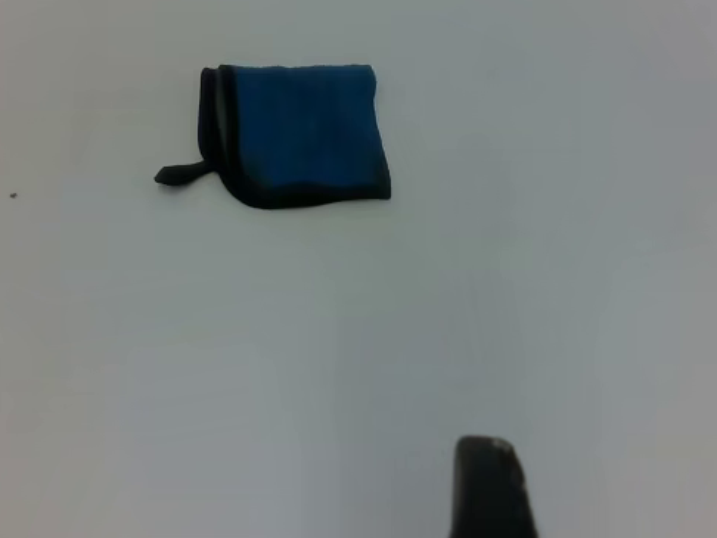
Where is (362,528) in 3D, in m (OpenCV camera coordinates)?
(0.002, 0.133, 0.465)

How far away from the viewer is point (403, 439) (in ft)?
1.609

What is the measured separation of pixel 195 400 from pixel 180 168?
0.519 feet

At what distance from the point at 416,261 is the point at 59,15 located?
0.320 meters

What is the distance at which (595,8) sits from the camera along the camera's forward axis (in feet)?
2.218

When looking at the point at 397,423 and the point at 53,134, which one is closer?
the point at 397,423

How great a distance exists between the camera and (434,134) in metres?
0.604

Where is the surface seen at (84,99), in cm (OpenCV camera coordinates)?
(-18.5, -11.5, 60.3)

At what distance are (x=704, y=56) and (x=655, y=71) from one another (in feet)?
0.134

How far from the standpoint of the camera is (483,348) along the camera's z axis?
52.2cm

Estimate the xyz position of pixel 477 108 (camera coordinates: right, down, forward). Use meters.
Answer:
(0.081, -0.111, 0.618)

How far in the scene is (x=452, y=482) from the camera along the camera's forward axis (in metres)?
0.480

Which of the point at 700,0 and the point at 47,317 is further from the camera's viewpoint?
the point at 700,0

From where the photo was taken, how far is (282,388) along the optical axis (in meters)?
0.502

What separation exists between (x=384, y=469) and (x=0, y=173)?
30.6 cm

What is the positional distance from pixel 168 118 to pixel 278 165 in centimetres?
8.8

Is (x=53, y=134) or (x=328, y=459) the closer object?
(x=328, y=459)

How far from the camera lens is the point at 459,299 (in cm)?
53.8

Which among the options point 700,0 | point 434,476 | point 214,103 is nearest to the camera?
point 434,476

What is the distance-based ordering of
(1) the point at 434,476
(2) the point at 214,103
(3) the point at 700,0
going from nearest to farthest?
(1) the point at 434,476
(2) the point at 214,103
(3) the point at 700,0

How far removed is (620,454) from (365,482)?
0.139 metres

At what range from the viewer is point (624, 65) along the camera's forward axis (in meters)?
0.646

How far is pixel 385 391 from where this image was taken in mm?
505
